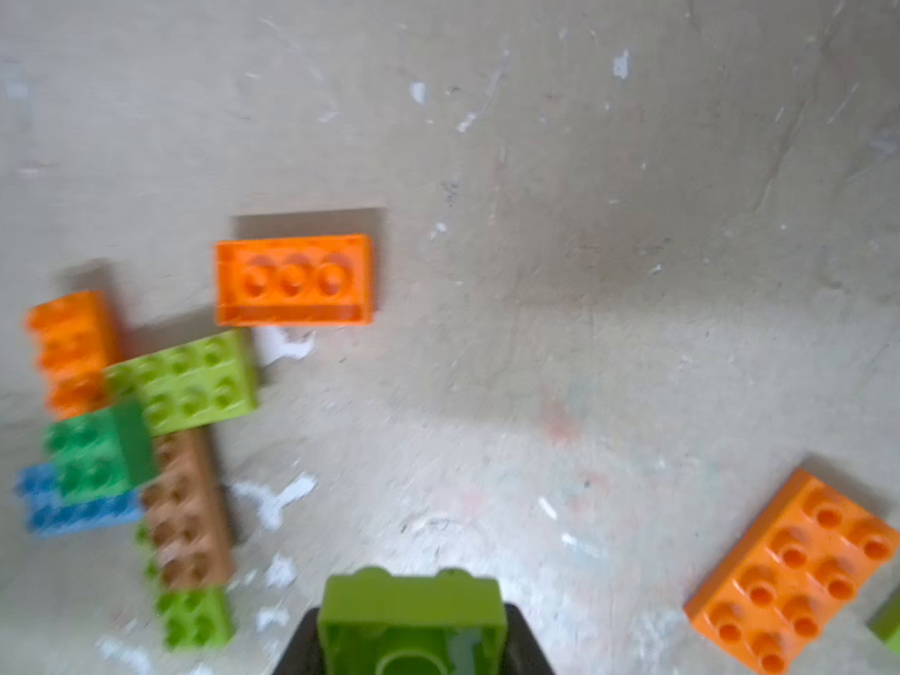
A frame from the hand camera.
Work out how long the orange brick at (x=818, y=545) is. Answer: I'd guess 6.4 centimetres.
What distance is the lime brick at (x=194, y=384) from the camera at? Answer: The depth is 19.7 centimetres.
